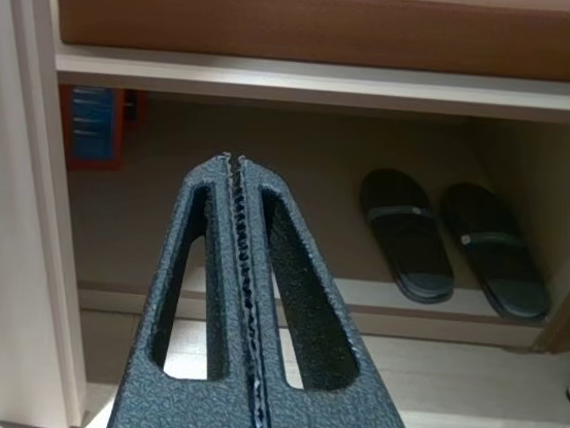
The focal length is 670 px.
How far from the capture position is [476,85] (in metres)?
0.791

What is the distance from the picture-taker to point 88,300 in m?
0.970

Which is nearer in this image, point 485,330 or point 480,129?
point 485,330

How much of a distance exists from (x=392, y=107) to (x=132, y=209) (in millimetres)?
496

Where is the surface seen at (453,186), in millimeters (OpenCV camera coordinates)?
(275, -48, 1198)

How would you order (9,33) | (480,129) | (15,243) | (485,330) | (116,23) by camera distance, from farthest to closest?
(480,129) → (485,330) → (116,23) → (15,243) → (9,33)

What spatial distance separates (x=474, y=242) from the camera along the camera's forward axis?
1.085 meters

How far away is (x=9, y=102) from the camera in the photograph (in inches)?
20.09

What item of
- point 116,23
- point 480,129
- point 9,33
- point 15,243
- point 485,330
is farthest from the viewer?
point 480,129

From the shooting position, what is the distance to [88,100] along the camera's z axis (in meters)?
1.070

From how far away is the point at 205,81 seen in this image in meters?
0.736

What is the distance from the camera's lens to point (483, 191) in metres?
1.180

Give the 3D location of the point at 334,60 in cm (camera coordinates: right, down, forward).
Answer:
(5.2, -17.6, 78.7)

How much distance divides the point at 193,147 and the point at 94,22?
1.577 feet

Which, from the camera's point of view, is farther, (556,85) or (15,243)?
(556,85)

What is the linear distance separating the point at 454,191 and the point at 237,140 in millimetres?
380

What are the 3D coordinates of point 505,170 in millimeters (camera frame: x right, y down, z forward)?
(354, -72, 1181)

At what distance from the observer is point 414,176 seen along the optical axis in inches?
48.41

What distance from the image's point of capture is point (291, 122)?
128.5 cm

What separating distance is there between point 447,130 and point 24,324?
89.5 centimetres

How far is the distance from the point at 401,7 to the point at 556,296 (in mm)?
496

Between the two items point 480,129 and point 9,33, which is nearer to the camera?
point 9,33

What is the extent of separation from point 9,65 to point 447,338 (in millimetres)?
789
